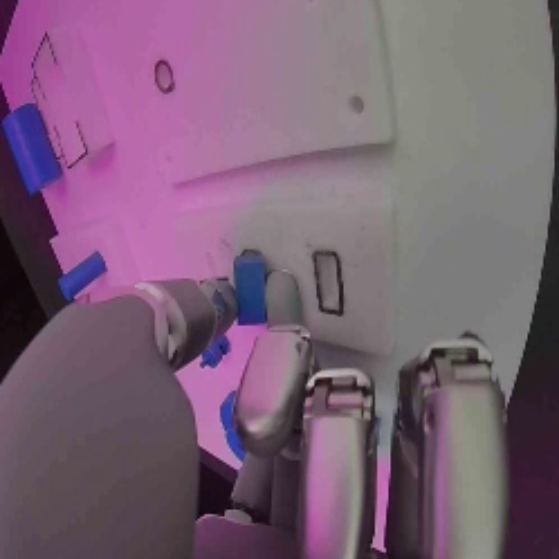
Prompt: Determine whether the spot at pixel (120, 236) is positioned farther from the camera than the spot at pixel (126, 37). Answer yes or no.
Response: Yes

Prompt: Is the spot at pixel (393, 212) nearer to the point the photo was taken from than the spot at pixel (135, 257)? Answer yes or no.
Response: Yes

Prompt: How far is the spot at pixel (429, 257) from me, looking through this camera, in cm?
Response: 10.7 cm

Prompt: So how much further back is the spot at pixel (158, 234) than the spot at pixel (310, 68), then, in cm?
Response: 8.7 cm

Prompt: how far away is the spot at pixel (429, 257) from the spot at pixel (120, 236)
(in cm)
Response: 19.1 cm

